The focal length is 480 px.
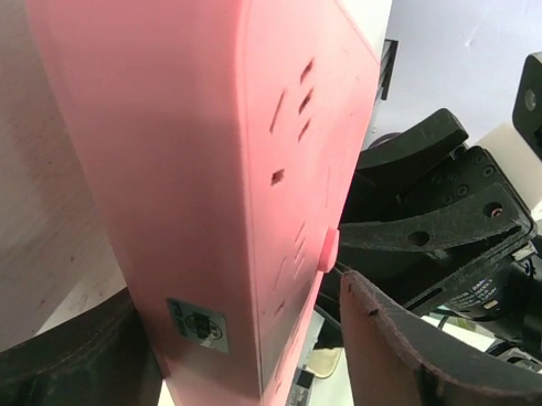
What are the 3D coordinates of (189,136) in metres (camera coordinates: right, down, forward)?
(-0.011, -0.009, 0.063)

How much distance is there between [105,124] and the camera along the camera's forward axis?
6.6cm

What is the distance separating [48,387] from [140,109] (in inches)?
1.61

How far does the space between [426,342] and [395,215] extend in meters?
0.18

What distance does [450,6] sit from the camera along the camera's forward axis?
61.3cm

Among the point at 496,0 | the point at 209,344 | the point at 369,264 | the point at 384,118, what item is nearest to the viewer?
the point at 209,344

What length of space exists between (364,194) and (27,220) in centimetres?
17.7

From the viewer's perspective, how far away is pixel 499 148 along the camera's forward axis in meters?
0.24

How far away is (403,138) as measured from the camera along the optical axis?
253mm

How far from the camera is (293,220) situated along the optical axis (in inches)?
3.88

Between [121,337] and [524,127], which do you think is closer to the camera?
[121,337]

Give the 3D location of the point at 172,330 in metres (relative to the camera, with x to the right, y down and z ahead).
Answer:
(-0.022, 0.029, 0.108)

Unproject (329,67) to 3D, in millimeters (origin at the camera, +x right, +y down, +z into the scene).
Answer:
(11, -26, 92)

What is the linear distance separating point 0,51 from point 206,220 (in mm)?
61

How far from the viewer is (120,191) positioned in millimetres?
76

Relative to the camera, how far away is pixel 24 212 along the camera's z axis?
116 millimetres

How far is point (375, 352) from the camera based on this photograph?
0.300 ft

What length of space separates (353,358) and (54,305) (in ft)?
0.28

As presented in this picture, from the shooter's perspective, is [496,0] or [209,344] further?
[496,0]

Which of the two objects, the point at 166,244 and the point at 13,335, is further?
the point at 13,335

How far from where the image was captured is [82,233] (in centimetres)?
14.0

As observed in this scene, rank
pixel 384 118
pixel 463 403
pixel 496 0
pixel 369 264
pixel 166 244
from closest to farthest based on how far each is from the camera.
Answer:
pixel 463 403 → pixel 166 244 → pixel 369 264 → pixel 496 0 → pixel 384 118

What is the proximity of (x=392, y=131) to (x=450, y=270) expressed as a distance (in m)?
0.57
